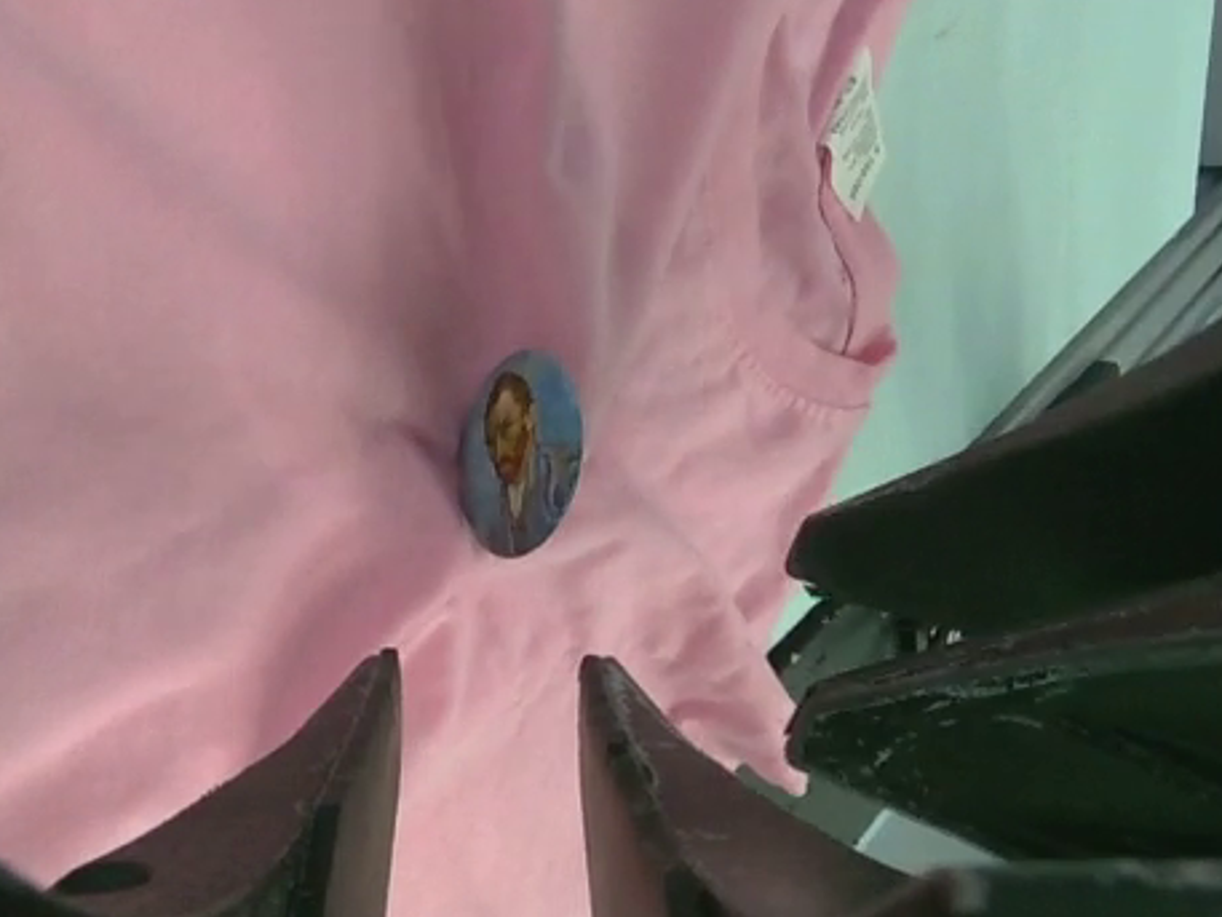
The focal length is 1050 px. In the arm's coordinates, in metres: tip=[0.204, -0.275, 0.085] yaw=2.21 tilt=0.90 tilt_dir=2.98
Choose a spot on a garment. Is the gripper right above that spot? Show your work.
Garment: at (94, 244)
Going straight down, the gripper lands at: (231, 555)
Offset right in the picture ≈ -0.021 m
Offset up in the picture ≈ 0.058 m
Picture right, in the arm's axes = (cos(yaw), sin(yaw)) = (cos(2.21), sin(2.21)) = (-0.597, 0.803)
Picture up, in the arm's axes = (-sin(yaw), cos(yaw)) = (-0.803, -0.597)
Move = offset right · picture right + offset up · picture up = -0.021 · (-0.597, 0.803) + 0.058 · (-0.803, -0.597) = (-0.034, -0.051) m
Target = tip + move = (0.204, -0.275) + (-0.034, -0.051) = (0.170, -0.326) m
Distance to move = √((-0.034)² + (-0.051)²) = 0.061 m
Lined up (within 0.02 m)? 0.061 ≥ 0.02, so no
